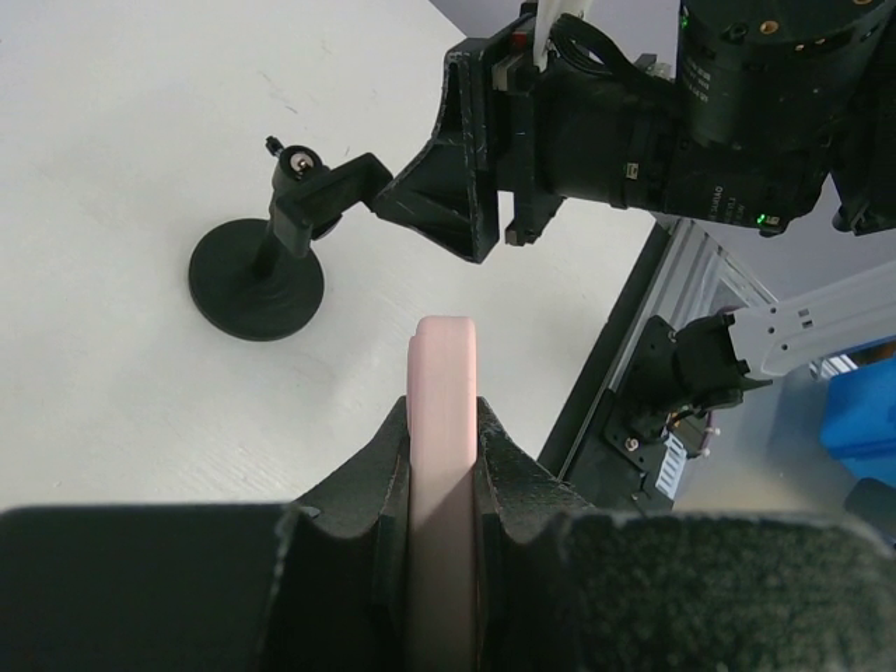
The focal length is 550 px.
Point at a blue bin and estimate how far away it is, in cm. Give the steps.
Location: (860, 413)
Edge pixels: (858, 370), (858, 476)
Size in pixels = 476 - 370 = 106 px
True size ~ 15.1 cm
Depth = focal length * true size / size in pixels = 550 * 15.1 / 106 = 78.3 cm
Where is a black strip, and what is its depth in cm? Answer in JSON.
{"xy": [574, 416], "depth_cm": 58.9}
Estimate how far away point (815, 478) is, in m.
0.737
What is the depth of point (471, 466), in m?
0.096
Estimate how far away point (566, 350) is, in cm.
61.3
